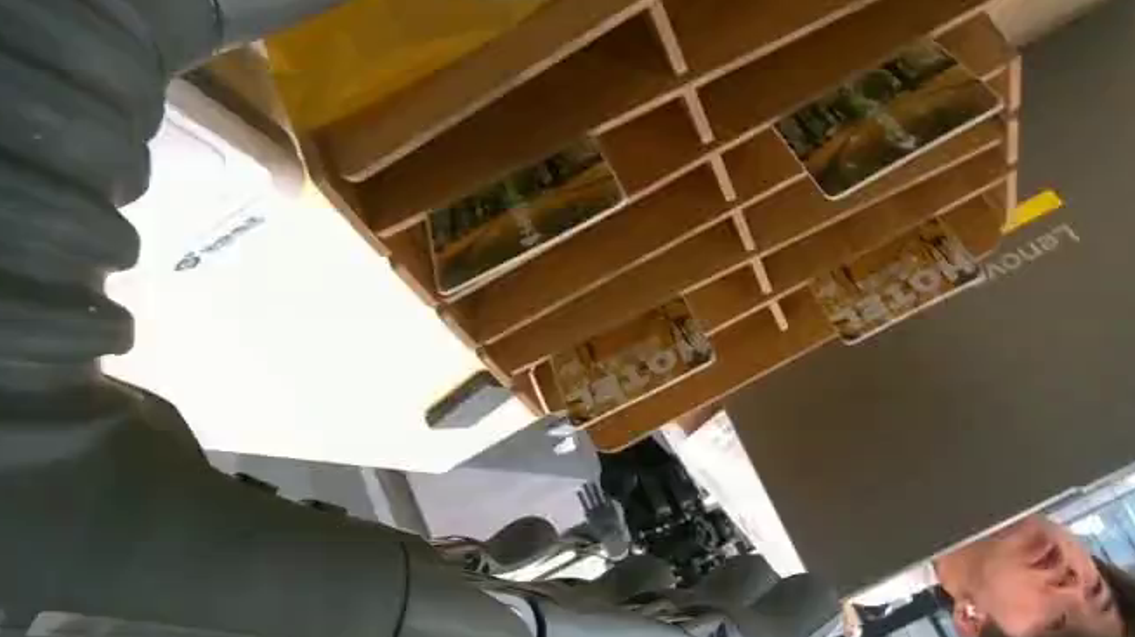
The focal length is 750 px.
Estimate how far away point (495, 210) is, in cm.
21.0
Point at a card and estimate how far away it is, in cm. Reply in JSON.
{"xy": [905, 105], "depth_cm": 21.7}
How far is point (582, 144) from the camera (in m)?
0.217
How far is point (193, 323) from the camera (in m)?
0.343
